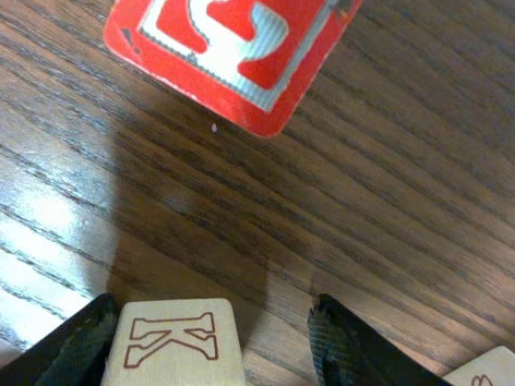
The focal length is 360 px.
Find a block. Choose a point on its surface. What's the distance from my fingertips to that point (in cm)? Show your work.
Where the fingertips would meet: pixel (206, 316), depth ≈ 9.5 cm
Block: pixel (177, 348), depth ≈ 7.7 cm
Ahead = object depth − fingertip depth = 7.7 − 9.5 = -1.8 cm
Right of the fingertips ≈ -0.6 cm
Down from the fingertips ≈ 0.1 cm
Distance = √(ahead² + right² + down²) = √((-1.8)² + (-0.6)² + 0.1²) = 1.9 cm
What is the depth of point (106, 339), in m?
0.089
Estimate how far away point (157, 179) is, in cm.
8.7
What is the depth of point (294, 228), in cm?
9.3
